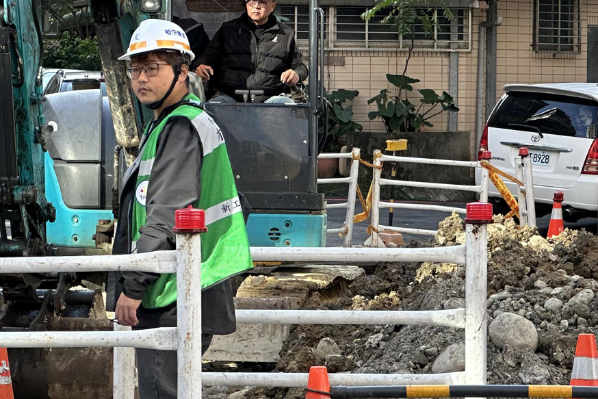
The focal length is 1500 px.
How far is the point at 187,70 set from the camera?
591 centimetres

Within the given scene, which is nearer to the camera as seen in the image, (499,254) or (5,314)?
(5,314)

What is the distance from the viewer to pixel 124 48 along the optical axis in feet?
33.6

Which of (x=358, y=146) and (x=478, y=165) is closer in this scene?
(x=478, y=165)

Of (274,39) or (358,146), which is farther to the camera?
(358,146)

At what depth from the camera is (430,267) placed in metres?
12.4

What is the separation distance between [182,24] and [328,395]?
22.4ft

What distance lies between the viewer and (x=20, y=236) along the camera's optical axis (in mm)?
9471

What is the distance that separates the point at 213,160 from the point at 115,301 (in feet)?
2.19

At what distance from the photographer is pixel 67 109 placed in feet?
36.5

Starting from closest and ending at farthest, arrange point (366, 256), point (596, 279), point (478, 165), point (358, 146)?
point (366, 256) → point (596, 279) → point (478, 165) → point (358, 146)

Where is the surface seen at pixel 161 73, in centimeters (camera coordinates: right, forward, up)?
(-53, 577, 49)

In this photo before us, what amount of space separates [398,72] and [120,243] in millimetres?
22367

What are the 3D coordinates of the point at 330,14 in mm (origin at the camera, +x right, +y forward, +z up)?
(594, 27946, 3444)

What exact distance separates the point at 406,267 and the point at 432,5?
14.1m

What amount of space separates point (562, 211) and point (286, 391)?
26.0ft

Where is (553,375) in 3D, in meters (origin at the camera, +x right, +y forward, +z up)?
(1.32, 7.91, -0.91)

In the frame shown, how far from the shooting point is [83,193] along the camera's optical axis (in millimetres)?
10964

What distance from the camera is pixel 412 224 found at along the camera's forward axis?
2162 cm

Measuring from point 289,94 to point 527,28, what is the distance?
17.7 metres

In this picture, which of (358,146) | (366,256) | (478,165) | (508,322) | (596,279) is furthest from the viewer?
(358,146)

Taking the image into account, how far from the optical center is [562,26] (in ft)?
95.3

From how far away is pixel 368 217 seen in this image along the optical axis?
598 inches
